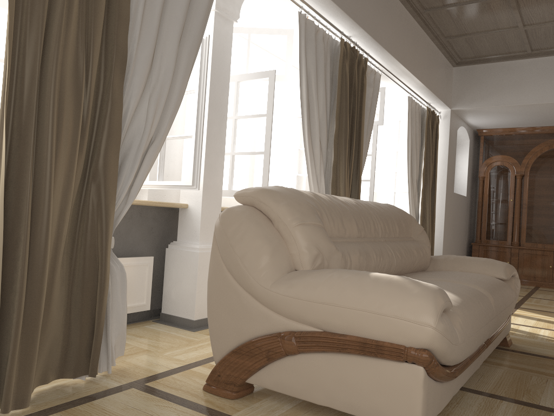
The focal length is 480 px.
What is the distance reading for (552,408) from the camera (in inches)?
82.1

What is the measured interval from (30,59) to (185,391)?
4.67 feet

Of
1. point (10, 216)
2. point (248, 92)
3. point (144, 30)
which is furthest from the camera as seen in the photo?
point (248, 92)

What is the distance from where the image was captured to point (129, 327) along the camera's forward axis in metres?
3.02

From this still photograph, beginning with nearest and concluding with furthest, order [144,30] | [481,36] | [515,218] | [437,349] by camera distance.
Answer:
[437,349]
[144,30]
[481,36]
[515,218]

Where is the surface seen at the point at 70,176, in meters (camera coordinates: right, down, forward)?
(-0.81, -0.12, 1.89)

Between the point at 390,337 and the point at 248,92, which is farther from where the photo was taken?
the point at 248,92

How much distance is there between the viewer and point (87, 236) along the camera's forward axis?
2.00 metres

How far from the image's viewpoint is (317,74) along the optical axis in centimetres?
367

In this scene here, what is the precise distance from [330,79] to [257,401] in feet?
8.62

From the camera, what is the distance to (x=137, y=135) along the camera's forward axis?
2.25 m

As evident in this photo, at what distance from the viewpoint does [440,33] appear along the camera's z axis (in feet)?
17.3

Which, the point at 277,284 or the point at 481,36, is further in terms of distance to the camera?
the point at 481,36

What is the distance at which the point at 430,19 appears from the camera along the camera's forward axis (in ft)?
16.3

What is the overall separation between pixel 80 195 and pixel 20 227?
36cm

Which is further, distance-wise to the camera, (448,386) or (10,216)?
(448,386)

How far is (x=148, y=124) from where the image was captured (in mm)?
2262

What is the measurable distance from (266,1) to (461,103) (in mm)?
3671

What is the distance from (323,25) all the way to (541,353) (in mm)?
2725

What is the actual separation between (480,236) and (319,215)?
5.98 m

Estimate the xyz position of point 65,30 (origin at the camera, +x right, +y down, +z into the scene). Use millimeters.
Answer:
(-804, -675, 1821)

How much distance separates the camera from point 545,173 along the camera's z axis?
22.7 ft

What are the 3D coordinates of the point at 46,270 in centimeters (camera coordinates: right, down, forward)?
(-85, 23, 176)
